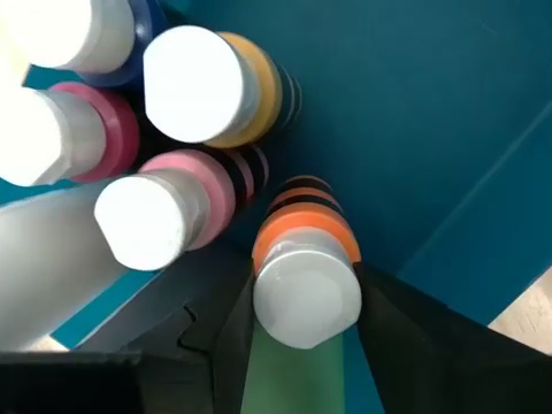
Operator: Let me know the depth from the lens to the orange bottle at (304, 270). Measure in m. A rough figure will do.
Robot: Approx. 0.09 metres
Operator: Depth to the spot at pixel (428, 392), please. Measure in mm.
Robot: Approx. 65 millimetres
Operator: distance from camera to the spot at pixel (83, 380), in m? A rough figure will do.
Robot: Approx. 0.04 metres
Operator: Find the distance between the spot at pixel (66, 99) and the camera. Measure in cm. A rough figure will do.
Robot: Approx. 11 centimetres
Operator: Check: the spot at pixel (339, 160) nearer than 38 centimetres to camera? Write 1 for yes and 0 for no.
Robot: 1
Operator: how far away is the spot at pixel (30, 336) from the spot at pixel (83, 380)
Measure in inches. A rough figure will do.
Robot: Approx. 4 inches
